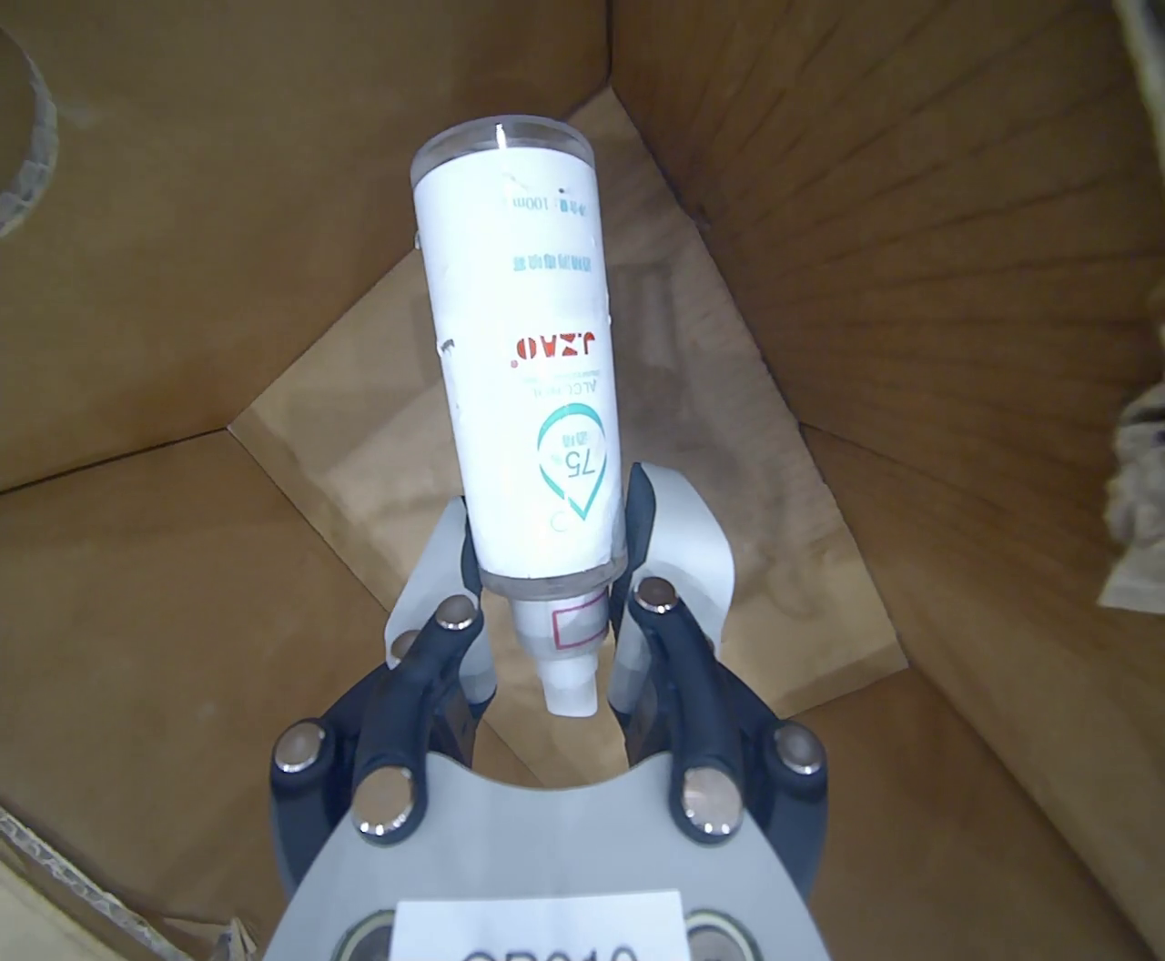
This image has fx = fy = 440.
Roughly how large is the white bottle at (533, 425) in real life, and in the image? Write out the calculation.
True size: about 14.1 cm
Endpoints: (496, 118), (568, 715)
Apparent size = sqrt((568 - 496)^2 + (715 - 118)^2) = 601 px
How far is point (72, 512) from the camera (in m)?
0.147
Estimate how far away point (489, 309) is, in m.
0.089
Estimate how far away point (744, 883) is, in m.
0.060
